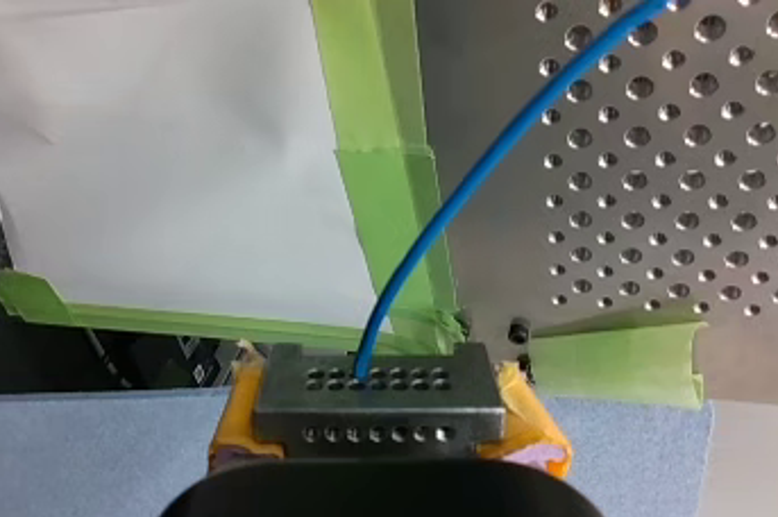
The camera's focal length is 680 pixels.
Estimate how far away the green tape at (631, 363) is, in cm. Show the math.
Real size: about 7.3 cm
Opposite edges: (534, 365), (690, 365)
Size in pixels = 690 - 534 = 156 px
Distance = focal length * real size / size in pixels = 680 * 7.3 / 156 = 31.8 cm
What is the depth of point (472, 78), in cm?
25.2
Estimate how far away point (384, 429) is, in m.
0.112
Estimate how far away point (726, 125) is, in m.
0.238
